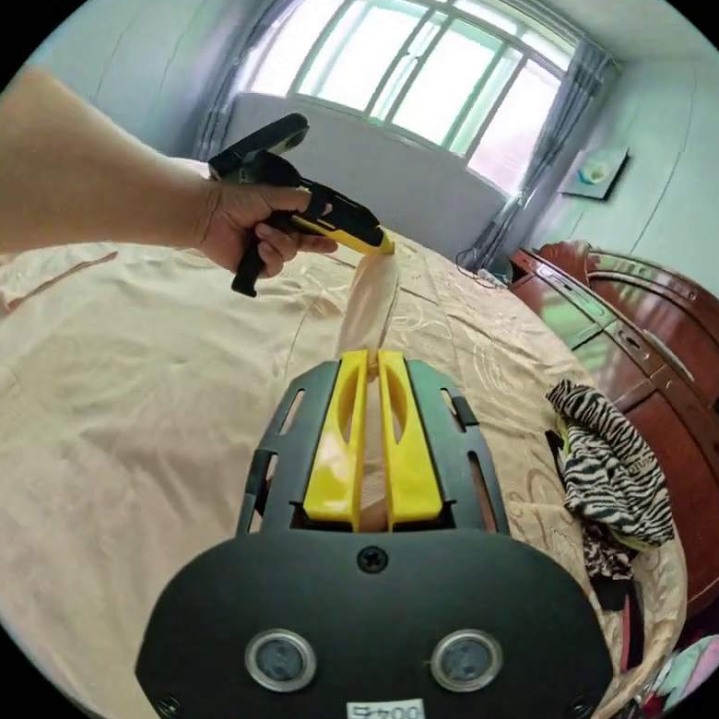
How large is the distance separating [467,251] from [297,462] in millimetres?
2379

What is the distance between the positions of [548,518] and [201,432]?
488mm

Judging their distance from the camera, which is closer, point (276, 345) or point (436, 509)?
point (436, 509)

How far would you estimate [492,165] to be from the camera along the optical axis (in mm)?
1636

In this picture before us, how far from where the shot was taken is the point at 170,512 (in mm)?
153

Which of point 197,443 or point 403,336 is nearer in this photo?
point 197,443

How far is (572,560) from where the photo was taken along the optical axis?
0.236m

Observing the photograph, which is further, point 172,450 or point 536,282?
point 536,282

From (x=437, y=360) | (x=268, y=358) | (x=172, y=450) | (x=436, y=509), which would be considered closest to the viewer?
(x=436, y=509)

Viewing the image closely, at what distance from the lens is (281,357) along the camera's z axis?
0.334 m

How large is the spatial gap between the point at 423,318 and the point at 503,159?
2141mm

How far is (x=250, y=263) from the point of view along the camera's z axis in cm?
21.5

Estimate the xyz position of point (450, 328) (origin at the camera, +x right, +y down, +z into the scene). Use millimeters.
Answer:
(233, -82, 635)

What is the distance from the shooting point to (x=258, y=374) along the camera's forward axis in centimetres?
29.6

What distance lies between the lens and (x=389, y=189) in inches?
72.10

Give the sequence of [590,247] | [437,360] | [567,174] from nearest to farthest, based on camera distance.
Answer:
1. [437,360]
2. [590,247]
3. [567,174]

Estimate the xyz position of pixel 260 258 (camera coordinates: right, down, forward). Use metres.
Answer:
(-0.090, -0.090, 0.214)

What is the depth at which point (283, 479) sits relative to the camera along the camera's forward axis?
0.221ft

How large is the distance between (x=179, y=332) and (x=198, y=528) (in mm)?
236

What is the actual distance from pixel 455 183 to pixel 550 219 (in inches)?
32.74

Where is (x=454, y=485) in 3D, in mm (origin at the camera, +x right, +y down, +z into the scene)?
(26, 35, 63)

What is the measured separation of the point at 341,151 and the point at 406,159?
0.519m

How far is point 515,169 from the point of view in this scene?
1.592 metres
